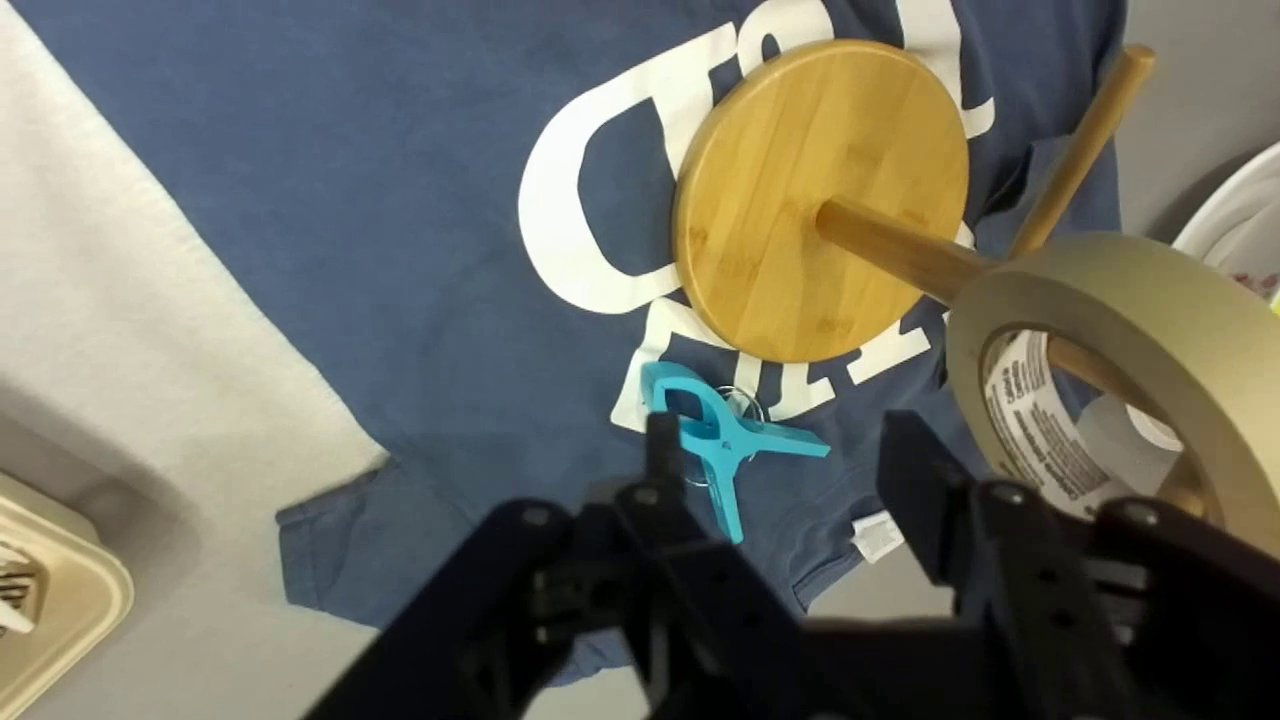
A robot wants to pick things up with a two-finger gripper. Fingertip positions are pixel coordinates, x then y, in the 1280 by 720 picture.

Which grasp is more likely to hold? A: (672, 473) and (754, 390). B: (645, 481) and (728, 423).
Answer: A

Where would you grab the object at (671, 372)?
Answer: [[674, 455], [756, 396]]

